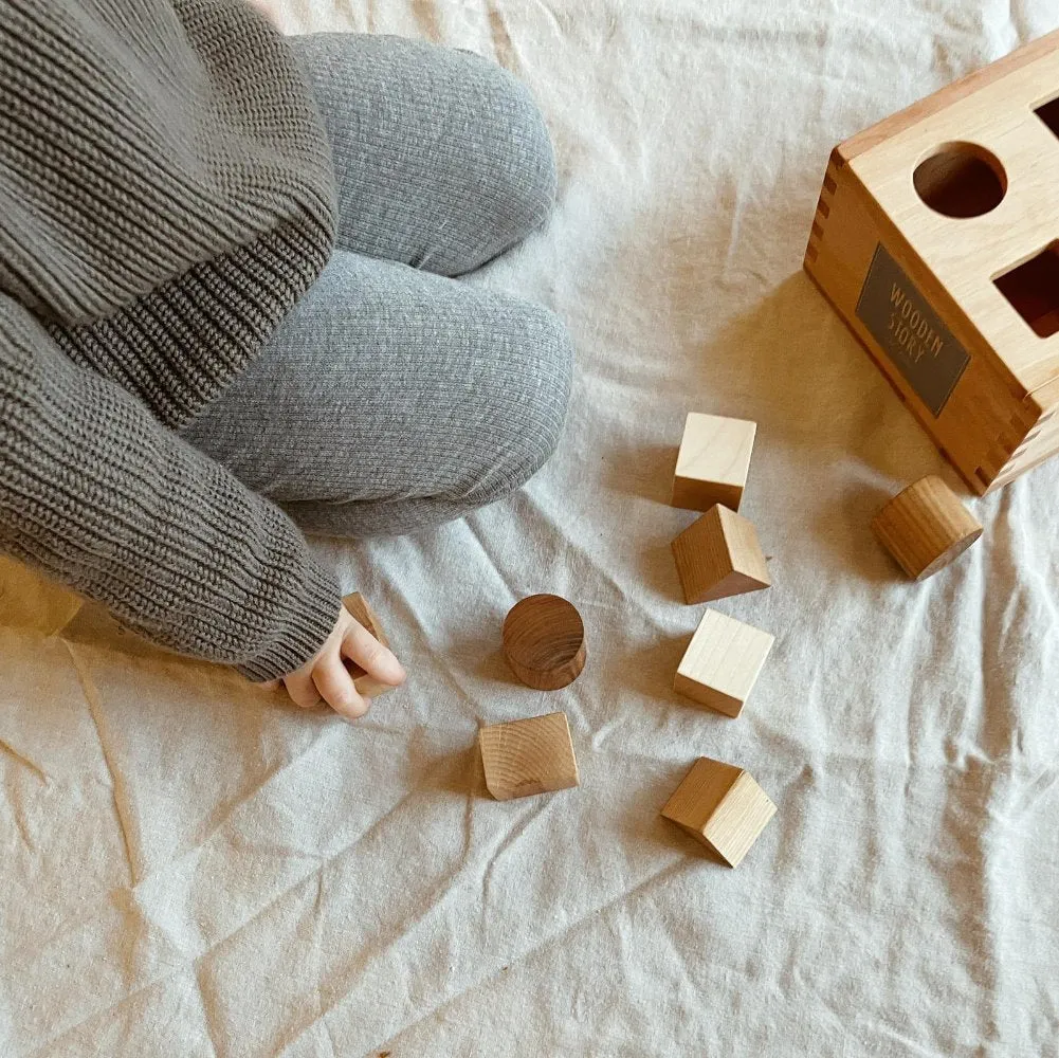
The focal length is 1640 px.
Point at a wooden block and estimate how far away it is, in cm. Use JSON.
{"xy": [720, 808], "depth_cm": 78.2}
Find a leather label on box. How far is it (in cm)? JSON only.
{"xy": [910, 331], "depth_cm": 83.3}
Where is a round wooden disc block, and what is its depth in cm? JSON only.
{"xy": [926, 527], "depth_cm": 81.8}
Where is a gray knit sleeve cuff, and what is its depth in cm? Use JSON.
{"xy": [298, 627], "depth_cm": 76.6}
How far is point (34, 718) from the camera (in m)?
0.842
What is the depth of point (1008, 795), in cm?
79.5
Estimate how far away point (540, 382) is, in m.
0.825
